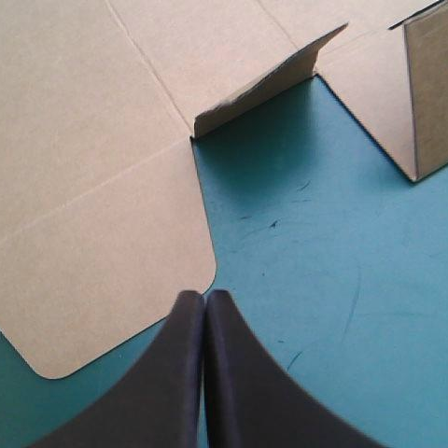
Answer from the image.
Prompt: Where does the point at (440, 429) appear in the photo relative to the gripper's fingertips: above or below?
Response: below

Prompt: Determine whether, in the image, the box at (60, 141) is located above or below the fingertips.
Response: above

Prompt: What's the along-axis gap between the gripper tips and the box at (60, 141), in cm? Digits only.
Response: 22

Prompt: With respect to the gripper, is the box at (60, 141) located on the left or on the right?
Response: left

